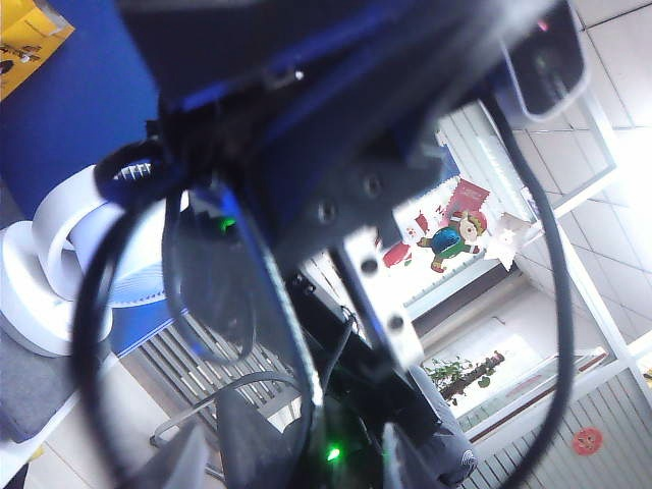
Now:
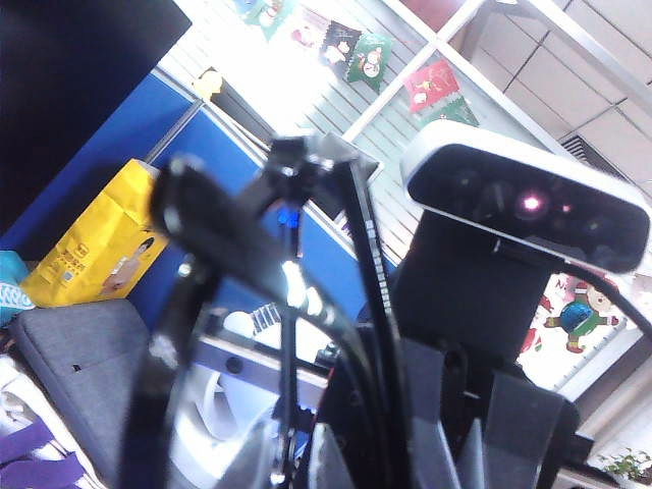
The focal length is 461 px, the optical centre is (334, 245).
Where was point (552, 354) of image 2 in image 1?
[418, 269]
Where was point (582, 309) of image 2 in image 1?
[452, 235]
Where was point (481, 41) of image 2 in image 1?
out of view
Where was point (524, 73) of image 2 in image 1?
out of view
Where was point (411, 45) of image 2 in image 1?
out of view
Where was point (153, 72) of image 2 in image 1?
out of view
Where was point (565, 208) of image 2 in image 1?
moved
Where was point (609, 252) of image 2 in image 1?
moved
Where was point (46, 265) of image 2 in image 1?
out of view
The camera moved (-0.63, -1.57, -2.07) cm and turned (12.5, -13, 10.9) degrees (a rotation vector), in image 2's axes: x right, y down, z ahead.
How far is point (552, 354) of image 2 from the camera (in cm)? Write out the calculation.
In image 1: (418, 269)
Lens distortion: small
With the camera's turn undone = (418, 269) rotated by (-12.5, 13, -10.9) degrees = (551, 349)
Disparity in y = 349 - 354 = -5 px, too small to triangulate
Depth: about 177.4 cm
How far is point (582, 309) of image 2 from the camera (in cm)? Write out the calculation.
In image 1: (452, 235)
Lens distortion: small
With the camera's turn undone = (452, 235) rotated by (-12.5, 13, -10.9) degrees = (581, 305)
Disparity in y = 305 - 309 = -4 px, too small to triangulate
Depth: about 173.7 cm
